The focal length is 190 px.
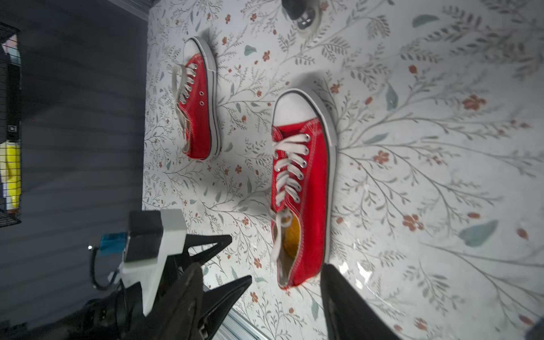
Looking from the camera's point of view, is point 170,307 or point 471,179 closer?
point 170,307

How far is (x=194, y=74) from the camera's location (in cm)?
38.9

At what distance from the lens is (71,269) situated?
57.3 cm

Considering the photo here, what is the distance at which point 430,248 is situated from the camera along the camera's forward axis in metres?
0.207

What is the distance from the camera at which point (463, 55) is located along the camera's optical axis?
0.626ft

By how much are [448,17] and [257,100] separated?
0.256 meters

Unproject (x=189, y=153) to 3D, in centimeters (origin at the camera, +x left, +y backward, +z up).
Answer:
(14.3, -37.1, 2.3)

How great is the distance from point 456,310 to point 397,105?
0.210 meters

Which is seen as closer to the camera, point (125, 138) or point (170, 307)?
point (170, 307)

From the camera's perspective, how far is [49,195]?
521mm

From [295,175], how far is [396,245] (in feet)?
0.461

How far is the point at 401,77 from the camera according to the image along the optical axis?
0.728 ft

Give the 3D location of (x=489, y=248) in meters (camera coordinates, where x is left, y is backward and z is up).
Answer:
(-0.215, -0.181, -0.073)

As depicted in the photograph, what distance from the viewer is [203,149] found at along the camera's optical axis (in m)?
0.383

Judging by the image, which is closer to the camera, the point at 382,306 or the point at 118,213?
the point at 382,306

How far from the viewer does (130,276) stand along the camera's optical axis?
0.192 meters

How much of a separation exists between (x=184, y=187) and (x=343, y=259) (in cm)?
40.7

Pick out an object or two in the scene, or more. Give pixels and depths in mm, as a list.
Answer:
- yellow-orange insole (292, 235): 243 mm
